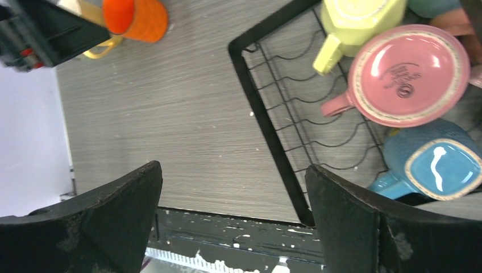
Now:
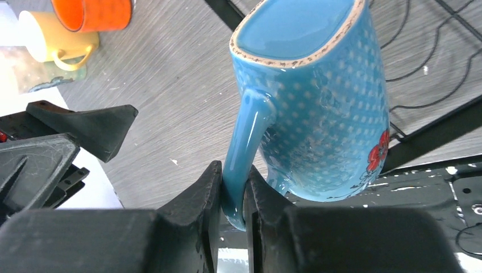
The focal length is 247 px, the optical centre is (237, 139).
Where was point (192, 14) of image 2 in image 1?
[215, 61]
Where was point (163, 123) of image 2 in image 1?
[153, 129]
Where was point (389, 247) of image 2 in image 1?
on the gripper
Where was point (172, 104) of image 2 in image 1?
[168, 118]
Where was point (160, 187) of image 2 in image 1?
hidden
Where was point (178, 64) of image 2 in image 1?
[187, 90]
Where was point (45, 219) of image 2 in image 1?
on the gripper
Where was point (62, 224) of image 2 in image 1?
on the gripper
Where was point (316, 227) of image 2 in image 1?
on the gripper
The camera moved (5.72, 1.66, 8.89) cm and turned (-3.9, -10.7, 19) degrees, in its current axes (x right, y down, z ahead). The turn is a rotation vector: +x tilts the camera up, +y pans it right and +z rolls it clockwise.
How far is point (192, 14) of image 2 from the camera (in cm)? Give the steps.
In image 1: (215, 61)
Lens distortion: small
Corrected for the turn = (215, 61) rotated by (3.9, 10.7, -19) degrees = (233, 47)
Disparity in x = 233 - 192 = 41 px
Pixels from centre = 233 - 237 = -4 px
Depth = (focal length * move right - pixels from centre * move ahead) / disparity = (247 * 5.72 - (-4) * 8.89) / 41 = (1412.84 - (-35.56)) / 41 = 1448.4 / 41 = 35.3 cm
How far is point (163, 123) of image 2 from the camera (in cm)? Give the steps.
In image 1: (153, 129)
Lens distortion: small
Corrected for the turn = (153, 129) rotated by (3.9, 10.7, -19) degrees = (200, 133)
Disparity in x = 200 - 163 = 37 px
Pixels from centre = 200 - 237 = -37 px
Depth = (focal length * move right - pixels from centre * move ahead) / disparity = (247 * 5.72 - (-37) * 8.89) / 37 = (1412.84 - (-328.93)) / 37 = 1741.77 / 37 = 47.1 cm
